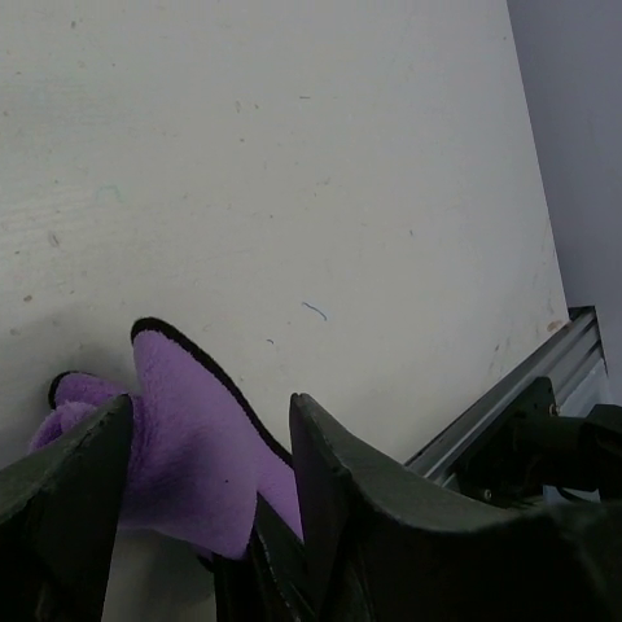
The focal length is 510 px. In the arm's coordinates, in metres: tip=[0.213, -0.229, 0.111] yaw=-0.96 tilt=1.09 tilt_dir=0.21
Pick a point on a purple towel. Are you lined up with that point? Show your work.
Purple towel: at (204, 454)
Going straight down, the gripper lands at: (158, 394)
Error right in the image: about 0.017 m
Error up in the image: about -0.021 m
Image right, in the arm's axes = (cos(yaw), sin(yaw)) = (cos(-0.96), sin(-0.96)) = (0.574, -0.819)
Image up, in the arm's axes = (-sin(yaw), cos(yaw)) = (0.819, 0.574)
Move = error right * image right + error up * image up = 0.017 * (0.574, -0.819) + (-0.021) * (0.819, 0.574) = (-0.007, -0.026) m
Goal = tip + move = (0.213, -0.229) + (-0.007, -0.026) = (0.206, -0.255) m
Length of the move = sqrt((-0.007)^2 + (-0.026)^2) = 0.027 m
Lined up (within 0.02 m)? 0.027 >= 0.02, so no
